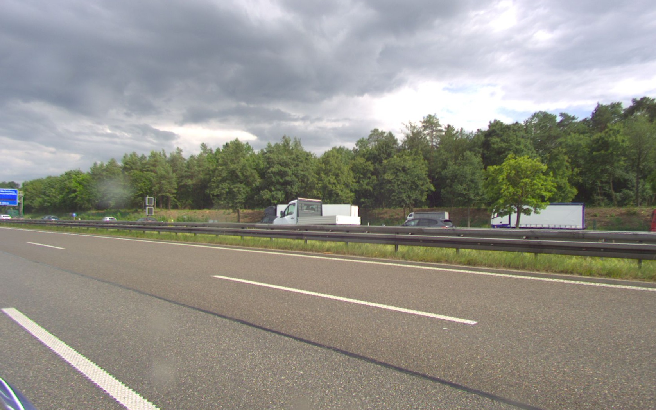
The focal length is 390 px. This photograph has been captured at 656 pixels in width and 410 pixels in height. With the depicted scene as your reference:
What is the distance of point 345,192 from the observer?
66529 mm

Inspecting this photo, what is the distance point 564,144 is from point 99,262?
6820cm

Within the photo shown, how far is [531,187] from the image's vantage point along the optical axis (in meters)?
37.8

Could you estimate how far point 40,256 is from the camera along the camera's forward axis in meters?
14.1

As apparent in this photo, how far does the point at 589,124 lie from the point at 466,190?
35608 mm

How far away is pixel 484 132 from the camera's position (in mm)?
73691

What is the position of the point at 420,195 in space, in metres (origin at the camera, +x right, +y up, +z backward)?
(14.63, 1.52, -62.11)

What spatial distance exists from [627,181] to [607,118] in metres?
11.3

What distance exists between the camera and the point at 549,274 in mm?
8629

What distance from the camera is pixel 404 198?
6007cm

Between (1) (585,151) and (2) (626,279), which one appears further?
(1) (585,151)

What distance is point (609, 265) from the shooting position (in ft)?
30.2

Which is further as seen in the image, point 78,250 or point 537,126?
point 537,126

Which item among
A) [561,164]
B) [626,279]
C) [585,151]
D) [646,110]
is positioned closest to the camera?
[626,279]

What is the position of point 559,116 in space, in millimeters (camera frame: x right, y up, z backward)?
(45706, 16941, -77285)

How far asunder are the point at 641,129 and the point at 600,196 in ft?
41.4

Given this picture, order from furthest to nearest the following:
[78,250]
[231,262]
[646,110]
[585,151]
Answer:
[646,110] → [585,151] → [78,250] → [231,262]

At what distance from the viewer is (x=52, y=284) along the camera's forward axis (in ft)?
26.9

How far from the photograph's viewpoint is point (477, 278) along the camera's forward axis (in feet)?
30.0

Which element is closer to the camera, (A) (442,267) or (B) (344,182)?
(A) (442,267)

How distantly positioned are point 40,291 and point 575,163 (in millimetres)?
71934

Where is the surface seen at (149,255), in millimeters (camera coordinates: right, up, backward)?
(-6443, -1765, -14065)

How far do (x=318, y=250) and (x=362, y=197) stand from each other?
60005 mm
